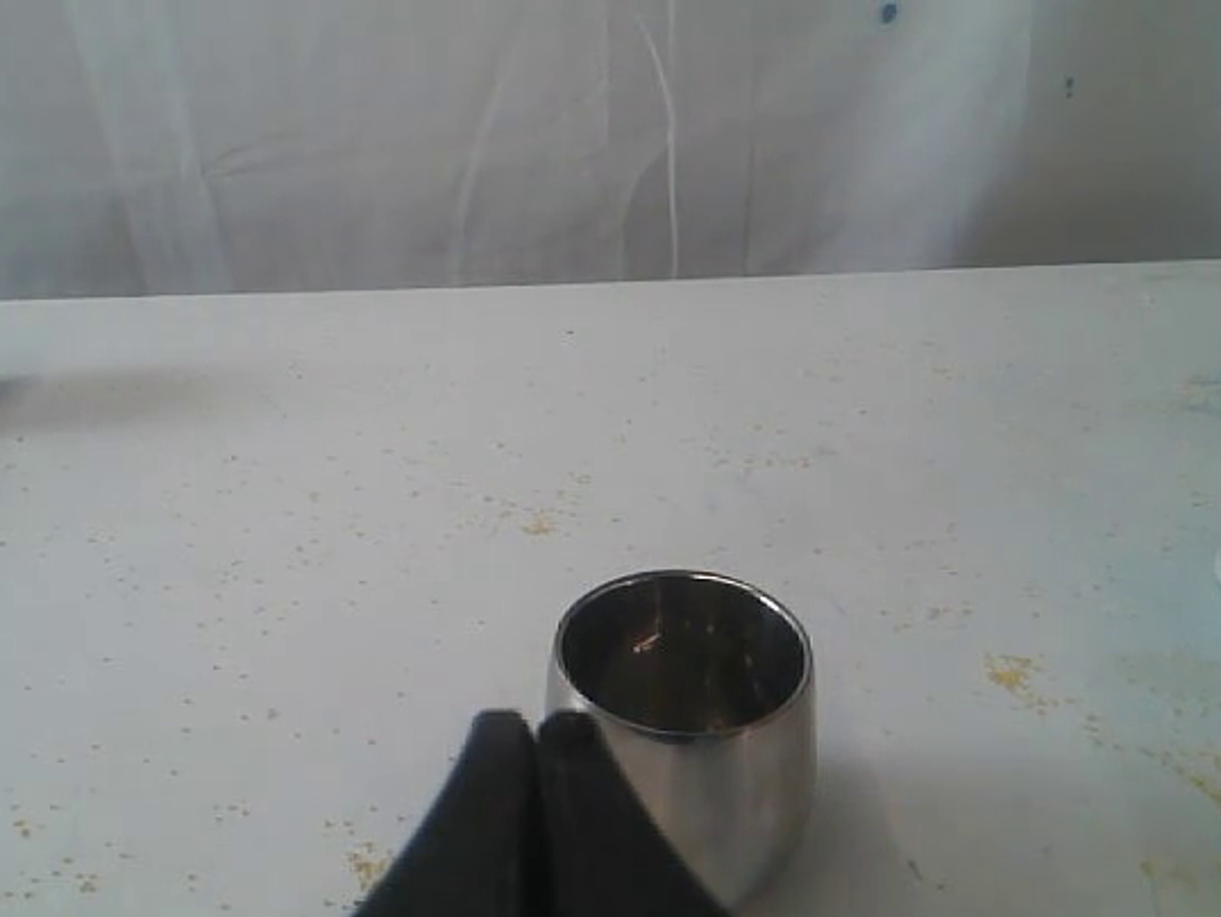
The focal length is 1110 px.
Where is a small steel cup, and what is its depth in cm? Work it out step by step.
Pixel: (691, 668)
Endpoints: (603, 585), (807, 817)
Span in the image = sqrt((807 - 603)**2 + (817 - 585)**2) = 309 px
Physical span ~ 8.4 cm
Depth = focal length * physical span / span in the image = 1110 * 8.4 / 309 = 30.2 cm
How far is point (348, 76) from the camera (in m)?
0.725
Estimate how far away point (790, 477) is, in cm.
50.0
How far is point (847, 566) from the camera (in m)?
0.440
